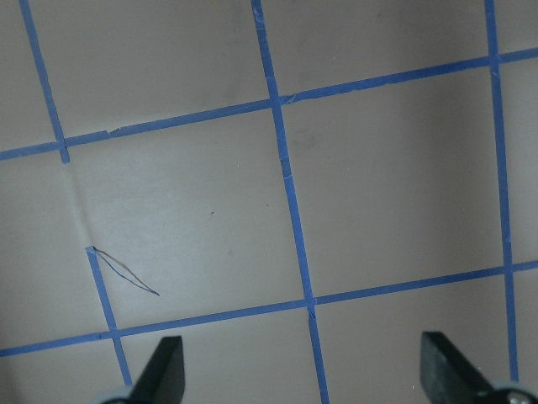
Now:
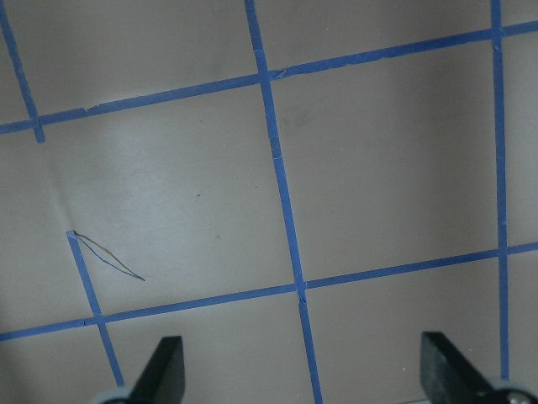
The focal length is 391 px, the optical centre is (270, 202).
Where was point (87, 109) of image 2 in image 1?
[109, 132]
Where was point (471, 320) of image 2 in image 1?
[478, 337]
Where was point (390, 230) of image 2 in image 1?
[397, 247]
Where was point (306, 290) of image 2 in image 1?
[315, 306]
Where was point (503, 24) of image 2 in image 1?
[499, 52]
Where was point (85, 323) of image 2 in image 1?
[100, 337]
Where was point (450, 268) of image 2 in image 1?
[456, 285]
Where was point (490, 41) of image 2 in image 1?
[488, 68]
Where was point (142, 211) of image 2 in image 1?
[158, 228]
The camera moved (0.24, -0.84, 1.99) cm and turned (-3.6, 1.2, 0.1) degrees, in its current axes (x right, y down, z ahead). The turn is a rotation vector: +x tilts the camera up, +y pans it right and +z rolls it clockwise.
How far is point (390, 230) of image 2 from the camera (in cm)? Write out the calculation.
Match in image 1: (397, 247)
Lens distortion: small
Corrected for the turn = (397, 247) rotated by (3.6, -1.2, -0.1) degrees = (387, 222)
Parallax in y = 222 - 230 = -8 px, too small to triangulate
Depth ≈ 44.6 cm
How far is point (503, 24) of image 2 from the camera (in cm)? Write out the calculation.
Match in image 1: (499, 52)
Lens distortion: small
Corrected for the turn = (499, 52) rotated by (3.6, -1.2, -0.1) degrees = (494, 25)
Parallax in x = 494 - 503 = -9 px, too small to triangulate
Depth ≈ 39.0 cm
